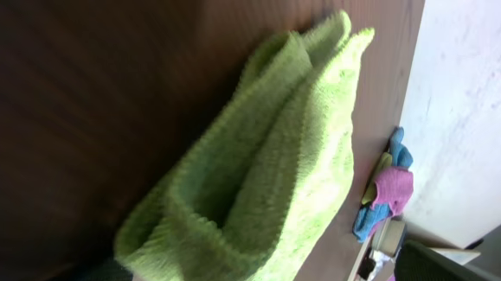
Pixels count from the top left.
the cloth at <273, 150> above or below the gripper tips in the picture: above
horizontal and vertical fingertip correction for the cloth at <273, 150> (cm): 0.6 right, 3.2 up
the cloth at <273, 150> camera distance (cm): 9.5
